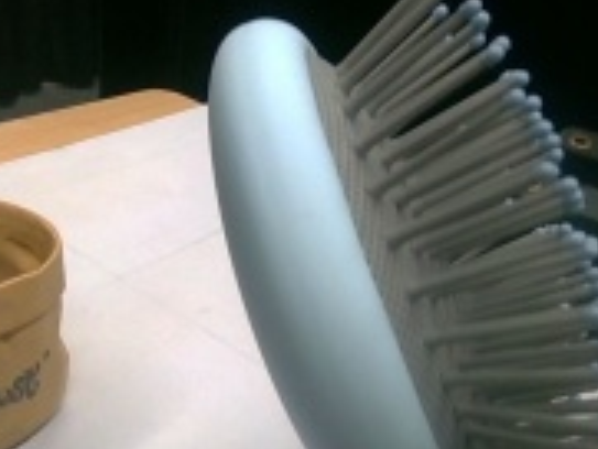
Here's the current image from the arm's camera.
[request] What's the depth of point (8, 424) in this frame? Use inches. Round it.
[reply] 10 in
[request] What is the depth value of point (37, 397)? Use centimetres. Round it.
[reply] 26 cm
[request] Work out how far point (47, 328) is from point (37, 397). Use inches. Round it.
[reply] 1 in
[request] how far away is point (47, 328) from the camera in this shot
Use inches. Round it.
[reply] 10 in
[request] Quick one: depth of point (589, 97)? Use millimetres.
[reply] 1159 mm
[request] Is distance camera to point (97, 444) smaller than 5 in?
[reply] No
